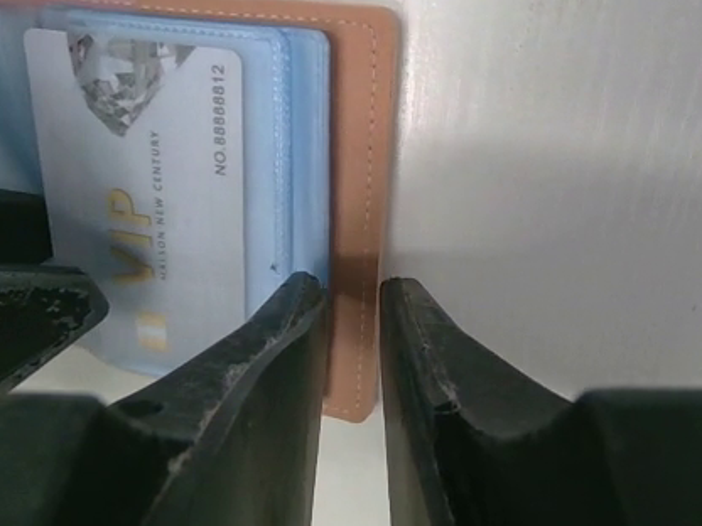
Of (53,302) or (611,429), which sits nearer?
(611,429)

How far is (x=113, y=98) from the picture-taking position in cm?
15.0

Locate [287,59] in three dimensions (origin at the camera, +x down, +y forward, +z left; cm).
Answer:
(-4.2, 13.5, 1.3)

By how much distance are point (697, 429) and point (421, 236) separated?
0.121 metres

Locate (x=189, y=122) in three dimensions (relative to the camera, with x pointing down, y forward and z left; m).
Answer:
(-0.032, 0.146, 0.036)

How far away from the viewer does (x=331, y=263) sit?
0.158 m

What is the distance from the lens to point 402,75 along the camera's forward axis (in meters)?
0.137

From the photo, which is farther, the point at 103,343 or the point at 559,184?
the point at 103,343

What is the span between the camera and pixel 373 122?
0.141 meters

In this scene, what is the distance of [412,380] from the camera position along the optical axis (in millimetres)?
89

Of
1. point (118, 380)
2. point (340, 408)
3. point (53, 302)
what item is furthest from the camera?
point (118, 380)

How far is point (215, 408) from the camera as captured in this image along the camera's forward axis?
0.246 feet

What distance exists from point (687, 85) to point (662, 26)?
1.2 centimetres

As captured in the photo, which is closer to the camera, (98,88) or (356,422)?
(98,88)

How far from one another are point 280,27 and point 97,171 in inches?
2.33

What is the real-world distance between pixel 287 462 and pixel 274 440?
0.043 feet

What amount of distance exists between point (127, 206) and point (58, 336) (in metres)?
0.034

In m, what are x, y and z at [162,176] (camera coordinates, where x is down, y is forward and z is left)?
(-0.021, 0.155, 0.044)

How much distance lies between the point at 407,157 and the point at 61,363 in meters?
0.130

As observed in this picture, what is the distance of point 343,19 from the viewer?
0.440ft

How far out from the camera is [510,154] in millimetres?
138

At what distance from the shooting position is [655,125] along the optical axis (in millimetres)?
127

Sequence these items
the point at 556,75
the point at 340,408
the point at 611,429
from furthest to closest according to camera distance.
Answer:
1. the point at 340,408
2. the point at 556,75
3. the point at 611,429
